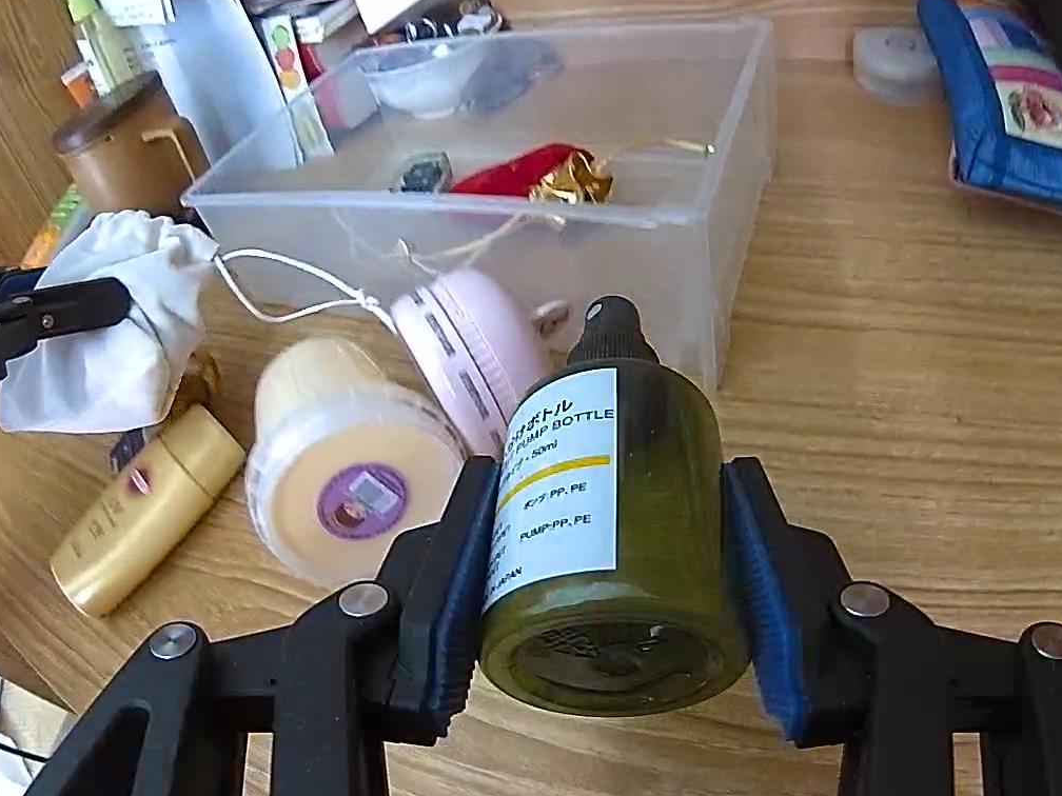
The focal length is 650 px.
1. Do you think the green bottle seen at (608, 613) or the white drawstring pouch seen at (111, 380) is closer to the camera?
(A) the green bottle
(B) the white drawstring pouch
(A)
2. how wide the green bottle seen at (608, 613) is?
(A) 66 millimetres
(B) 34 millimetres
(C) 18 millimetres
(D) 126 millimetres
(B)
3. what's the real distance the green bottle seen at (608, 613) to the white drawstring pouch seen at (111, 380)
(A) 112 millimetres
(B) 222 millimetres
(B)
